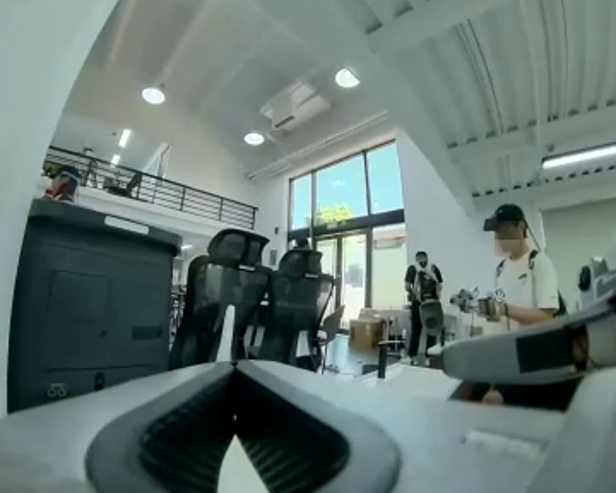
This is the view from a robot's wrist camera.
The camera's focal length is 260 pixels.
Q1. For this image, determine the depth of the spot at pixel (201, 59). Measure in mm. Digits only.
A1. 4150

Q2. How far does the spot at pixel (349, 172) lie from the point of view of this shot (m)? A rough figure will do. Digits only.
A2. 6.24

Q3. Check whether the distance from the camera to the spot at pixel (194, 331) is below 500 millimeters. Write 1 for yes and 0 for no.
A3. 0

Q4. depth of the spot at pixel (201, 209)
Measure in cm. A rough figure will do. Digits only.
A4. 607

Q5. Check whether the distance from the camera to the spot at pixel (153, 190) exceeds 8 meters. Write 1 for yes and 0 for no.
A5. 0

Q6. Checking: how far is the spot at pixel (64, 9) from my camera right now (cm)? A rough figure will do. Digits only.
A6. 22

